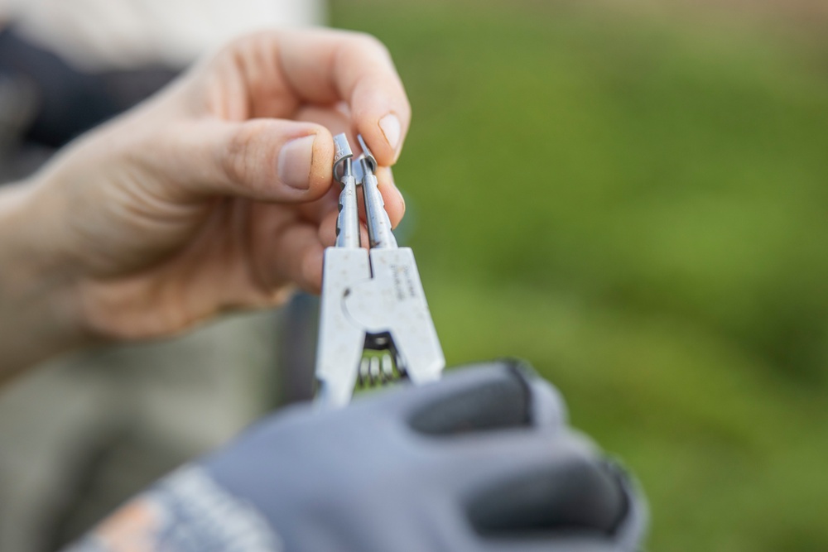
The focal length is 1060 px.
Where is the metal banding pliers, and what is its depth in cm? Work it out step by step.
Pixel: (371, 295)
Edges: (358, 136), (378, 382)
Apparent span = √((378 - 358)² + (382 - 136)²) = 247 px
Physical span ≈ 8.5 cm
Depth = focal length × physical span / apparent span = 1060 × 8.5 / 247 = 36.5 cm
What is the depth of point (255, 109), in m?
0.53
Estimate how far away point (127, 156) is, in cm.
51.2
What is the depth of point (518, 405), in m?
0.41
